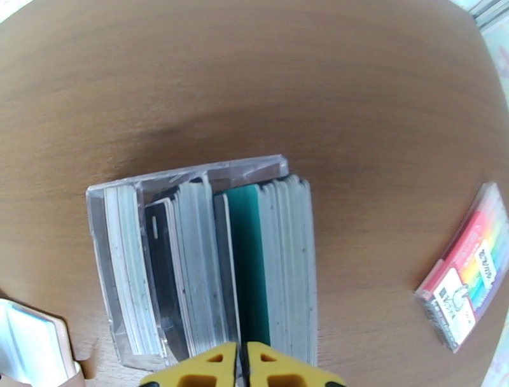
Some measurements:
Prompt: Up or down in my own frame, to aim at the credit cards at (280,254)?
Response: Move the hand up.

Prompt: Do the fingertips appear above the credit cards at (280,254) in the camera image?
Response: No.

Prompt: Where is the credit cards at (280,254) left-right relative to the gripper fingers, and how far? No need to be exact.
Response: 8 mm to the right, approximately.

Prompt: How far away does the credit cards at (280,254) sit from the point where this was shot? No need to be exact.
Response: It's 94 mm away.

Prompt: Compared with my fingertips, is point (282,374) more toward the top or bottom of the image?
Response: Point (282,374) is nearer the bottom of the image than the fingertips.

